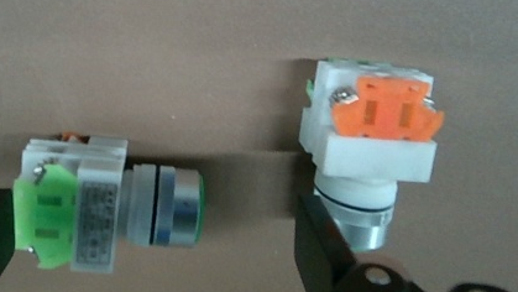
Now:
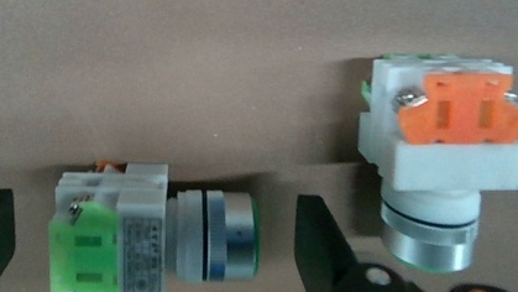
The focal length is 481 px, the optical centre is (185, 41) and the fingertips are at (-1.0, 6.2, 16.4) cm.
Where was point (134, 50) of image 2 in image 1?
[106, 33]
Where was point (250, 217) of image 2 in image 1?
[197, 191]
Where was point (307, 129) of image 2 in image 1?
[255, 118]
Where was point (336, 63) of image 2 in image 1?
[286, 62]
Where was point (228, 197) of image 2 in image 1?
[179, 172]
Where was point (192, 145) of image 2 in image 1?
[151, 124]
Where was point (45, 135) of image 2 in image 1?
[16, 104]
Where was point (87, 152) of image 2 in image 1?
[53, 123]
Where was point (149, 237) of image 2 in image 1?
[104, 200]
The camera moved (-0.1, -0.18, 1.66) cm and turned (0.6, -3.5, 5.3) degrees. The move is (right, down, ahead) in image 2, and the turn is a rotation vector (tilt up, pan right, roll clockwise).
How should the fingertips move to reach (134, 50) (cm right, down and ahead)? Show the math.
Same point in image 1: (106, 33)
Lens distortion: small
Corrected for the turn = (106, 33) rotated by (-0.6, 3.5, -5.3) degrees = (136, 44)
Disparity in y = 44 - 50 = -6 px, too small to triangulate
Depth by eye: about 15.5 cm
Right of the camera = (x - centre x) * depth / focal length = (134 - 185) * 15.5 / 481 = -1.6 cm
Down from the camera = (y - centre y) * depth / focal length = (50 - 41) * 15.5 / 481 = 0.3 cm
From the fingertips = (right, down, depth) - fingertips = (-1.6, 0.3, 15.5) - (-1.0, 6.2, 16.4) = (-0.6, -5.9, -0.9) cm
If I closed now, would that point be between the fingertips? no
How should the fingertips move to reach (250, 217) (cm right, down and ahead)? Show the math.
Same point in image 1: (197, 191)
Lens distortion: small
Corrected for the turn = (197, 191) rotated by (-0.6, 3.5, -5.3) degrees = (241, 194)
Disparity in y = 194 - 217 = -23 px
Pixels from centre = 194 - 41 = 153 px
Depth = (focal length * move down - pixels from centre * move ahead) / disparity = (481 * (-0.18) - 153 * 1.66) / (-23) = (-86.58 - 253.98) / (-23) = -340.56 / (-23) = 14.8 cm
Right of the camera = (x - centre x) * depth / focal length = (250 - 185) * 14.8 / 481 = 2.0 cm
Down from the camera = (y - centre y) * depth / focal length = (217 - 41) * 14.8 / 481 = 5.4 cm
From the fingertips = (right, down, depth) - fingertips = (2.0, 5.4, 14.8) - (-1.0, 6.2, 16.4) = (3.0, -0.8, -1.6) cm
If I closed now, would that point be between the fingertips? maybe
